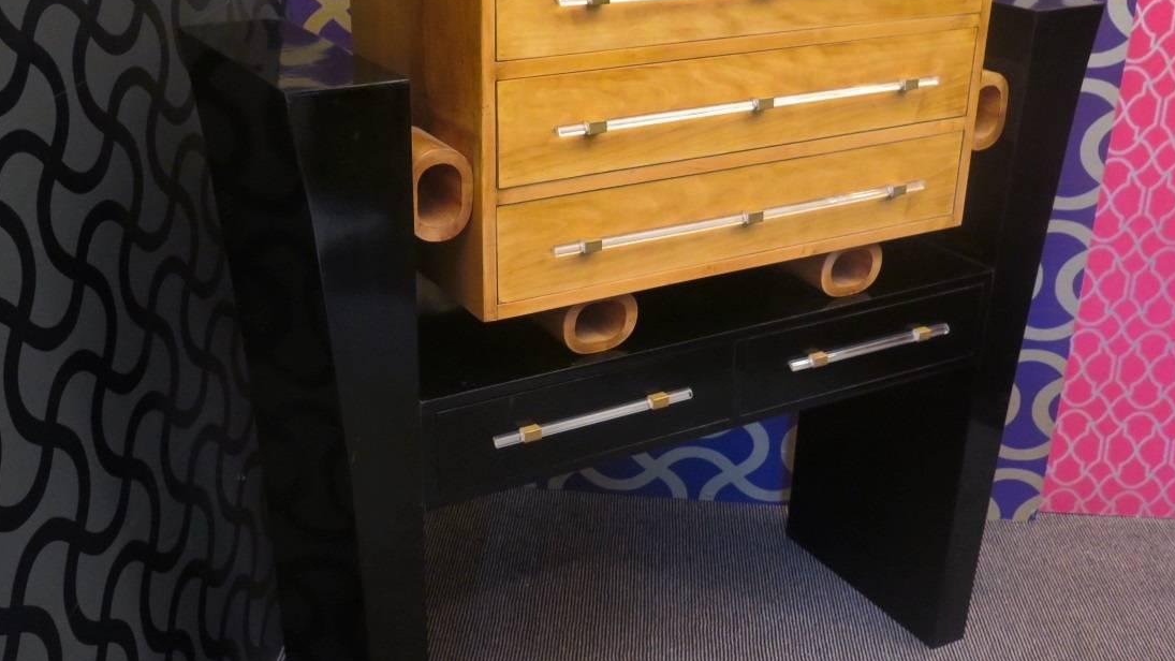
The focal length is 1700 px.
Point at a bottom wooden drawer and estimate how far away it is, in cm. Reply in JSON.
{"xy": [724, 220], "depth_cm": 240.3}
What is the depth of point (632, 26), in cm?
221.8
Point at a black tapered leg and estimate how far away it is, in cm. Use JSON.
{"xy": [337, 396], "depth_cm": 225.2}
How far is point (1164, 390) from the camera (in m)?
3.372
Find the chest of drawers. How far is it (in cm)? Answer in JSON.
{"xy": [678, 13], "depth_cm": 223.9}
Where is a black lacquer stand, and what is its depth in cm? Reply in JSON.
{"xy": [481, 383], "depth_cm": 237.4}
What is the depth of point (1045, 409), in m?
3.400
